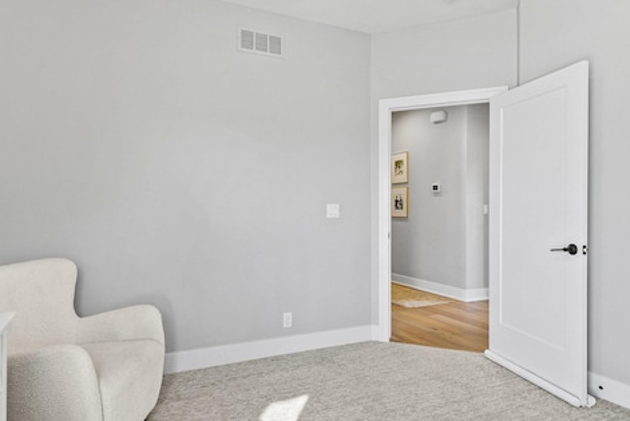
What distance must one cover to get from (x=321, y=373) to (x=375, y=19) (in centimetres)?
267

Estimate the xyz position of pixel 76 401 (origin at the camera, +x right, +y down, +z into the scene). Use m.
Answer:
(-0.94, 0.75, 1.62)

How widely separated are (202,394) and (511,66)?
3099mm

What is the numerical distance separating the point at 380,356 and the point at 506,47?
2.46m

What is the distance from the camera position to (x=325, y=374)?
2915 mm

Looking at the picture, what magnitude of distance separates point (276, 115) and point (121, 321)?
72.2 inches

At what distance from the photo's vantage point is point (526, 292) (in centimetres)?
307

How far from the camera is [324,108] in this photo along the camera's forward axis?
3512mm

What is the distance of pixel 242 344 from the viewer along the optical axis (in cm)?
315

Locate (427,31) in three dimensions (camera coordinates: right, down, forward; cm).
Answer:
(88, -143, 359)

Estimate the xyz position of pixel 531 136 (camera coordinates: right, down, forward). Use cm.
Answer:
(140, -48, 301)

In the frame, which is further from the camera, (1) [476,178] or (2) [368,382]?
(1) [476,178]

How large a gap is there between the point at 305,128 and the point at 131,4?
58.5 inches

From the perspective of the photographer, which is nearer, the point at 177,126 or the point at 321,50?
the point at 177,126

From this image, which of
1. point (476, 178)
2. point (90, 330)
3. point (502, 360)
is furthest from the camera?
point (476, 178)

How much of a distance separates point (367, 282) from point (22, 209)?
102 inches

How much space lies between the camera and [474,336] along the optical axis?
3.95 metres

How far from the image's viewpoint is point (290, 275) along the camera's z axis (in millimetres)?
3359

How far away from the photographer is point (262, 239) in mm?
3235

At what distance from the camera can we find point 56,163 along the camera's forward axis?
2.49 meters

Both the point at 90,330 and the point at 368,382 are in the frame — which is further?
the point at 368,382

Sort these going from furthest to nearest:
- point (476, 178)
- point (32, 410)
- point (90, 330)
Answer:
point (476, 178) → point (90, 330) → point (32, 410)

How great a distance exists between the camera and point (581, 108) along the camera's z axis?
266 cm
